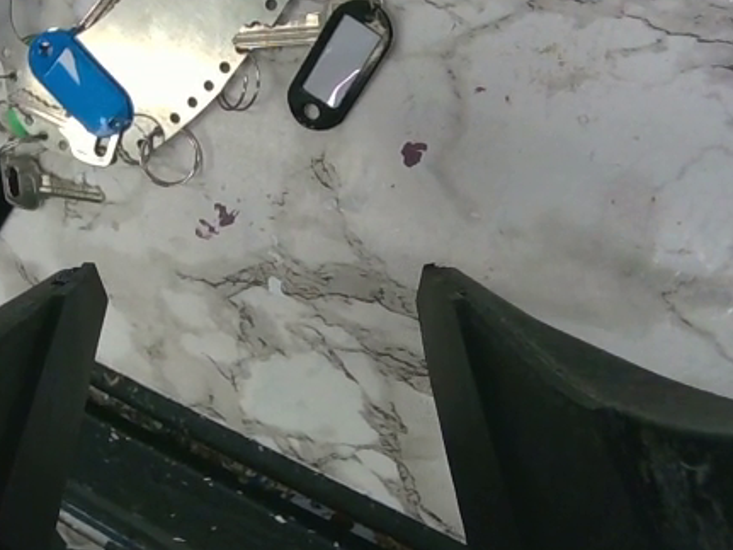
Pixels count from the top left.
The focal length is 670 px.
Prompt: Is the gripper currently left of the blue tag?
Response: No

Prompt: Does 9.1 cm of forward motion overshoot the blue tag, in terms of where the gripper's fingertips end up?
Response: No

